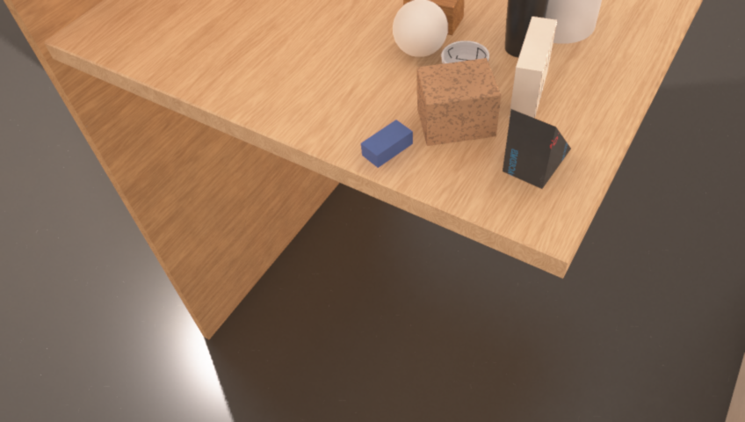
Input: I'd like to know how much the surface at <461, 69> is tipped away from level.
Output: About 0 deg.
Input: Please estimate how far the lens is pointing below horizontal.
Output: About 51 deg.
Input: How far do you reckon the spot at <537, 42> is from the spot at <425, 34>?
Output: About 13cm.
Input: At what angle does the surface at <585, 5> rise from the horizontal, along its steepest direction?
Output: About 90 deg.
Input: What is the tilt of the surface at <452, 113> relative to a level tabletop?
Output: About 90 deg.
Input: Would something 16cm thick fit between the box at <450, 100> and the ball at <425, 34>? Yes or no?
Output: No.
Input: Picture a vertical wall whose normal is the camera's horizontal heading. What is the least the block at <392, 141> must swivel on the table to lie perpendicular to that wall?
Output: About 54 deg.
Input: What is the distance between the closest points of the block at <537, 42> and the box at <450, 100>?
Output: About 2cm.
